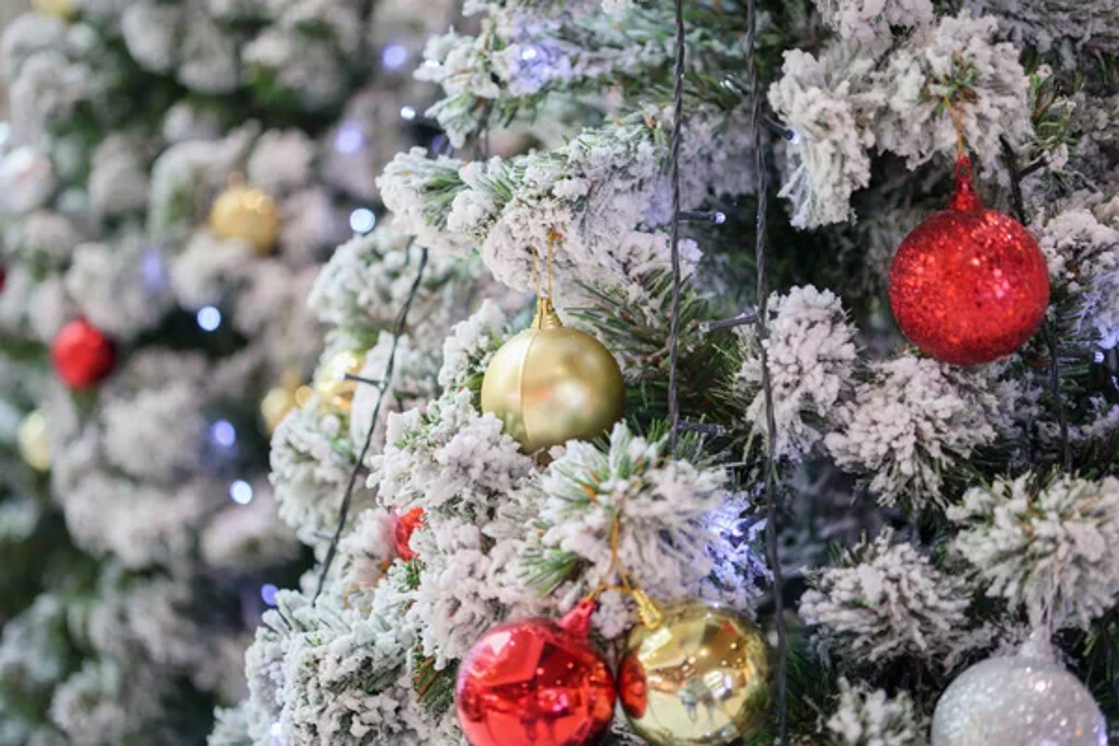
How far is the hanging gold ornament near (x=552, y=385) from me, looking through this camera?
A. 111.1 cm
B. 64.7 cm
B. 64.7 cm
The gold string hanger near (x=625, y=582) is how far from the ornament hanging loop near (x=545, y=299)?
A. 3.4 cm
B. 6.9 cm
C. 14.0 cm
D. 28.4 cm
C. 14.0 cm
camera to the ornament hanging loop near (x=545, y=299) distance pls
A. 248.6 cm
B. 67.7 cm
C. 476.3 cm
D. 129.7 cm
B. 67.7 cm
Range to the red glitter ornament ball near (x=968, y=280)?
A. 39.8 cm
B. 61.5 cm
B. 61.5 cm
